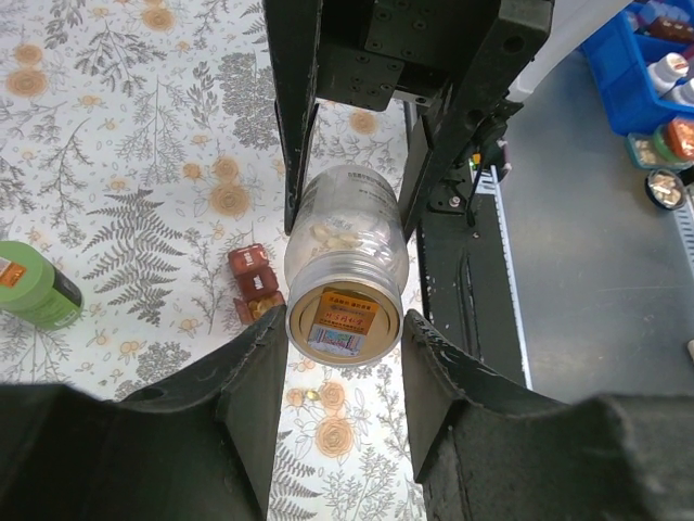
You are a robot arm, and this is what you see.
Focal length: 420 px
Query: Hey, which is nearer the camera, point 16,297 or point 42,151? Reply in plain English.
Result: Point 16,297 is the nearer one.
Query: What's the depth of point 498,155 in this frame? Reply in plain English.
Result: 0.626 meters from the camera.
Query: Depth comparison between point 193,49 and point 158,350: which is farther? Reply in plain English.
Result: That's point 193,49.
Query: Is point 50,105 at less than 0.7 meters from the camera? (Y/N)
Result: Y
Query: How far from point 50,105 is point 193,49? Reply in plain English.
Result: Close to 0.187 meters.
